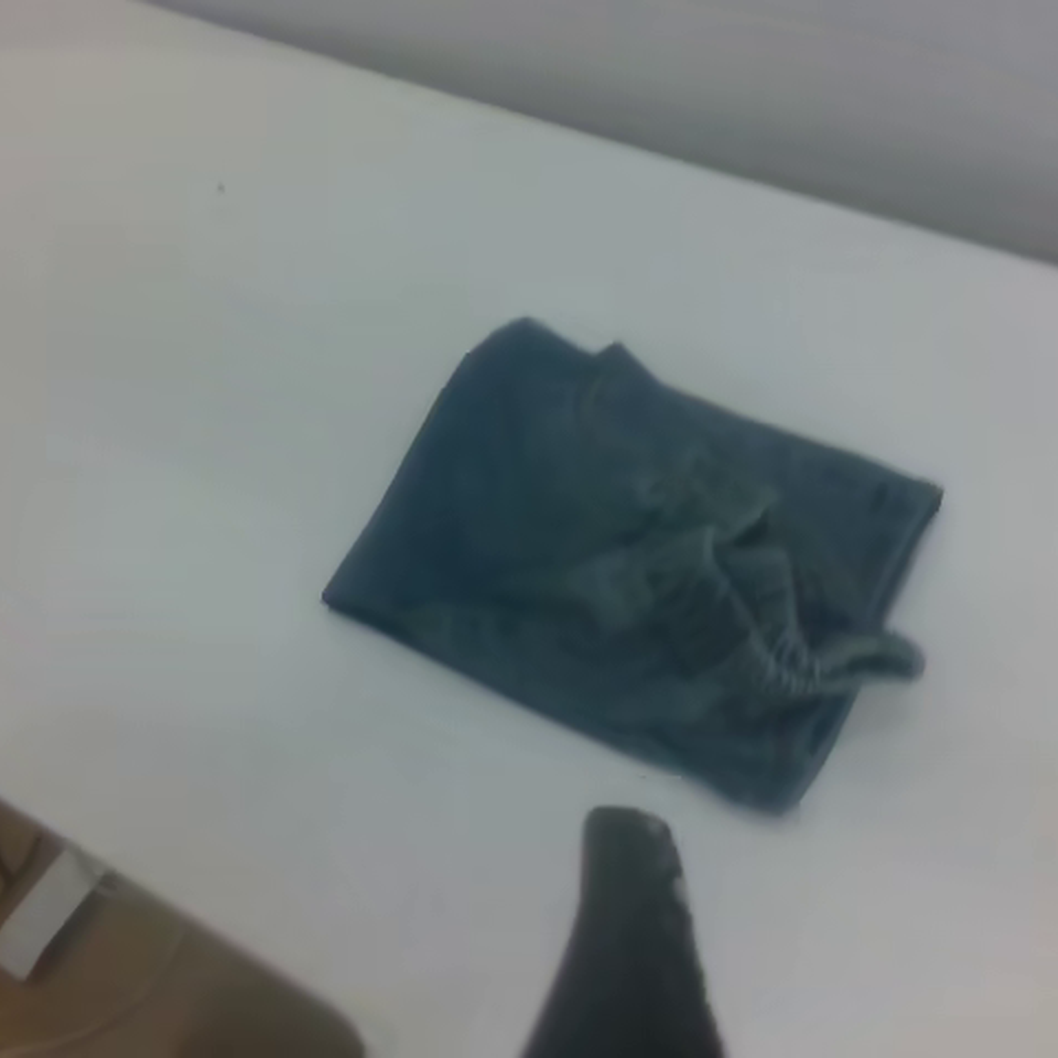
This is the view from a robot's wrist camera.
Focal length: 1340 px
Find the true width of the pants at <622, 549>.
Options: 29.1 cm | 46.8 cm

29.1 cm

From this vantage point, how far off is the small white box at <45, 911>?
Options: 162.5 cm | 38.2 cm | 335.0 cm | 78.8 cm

162.5 cm

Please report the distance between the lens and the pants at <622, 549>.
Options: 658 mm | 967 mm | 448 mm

658 mm

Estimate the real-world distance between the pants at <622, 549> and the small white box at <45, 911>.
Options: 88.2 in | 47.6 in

47.6 in

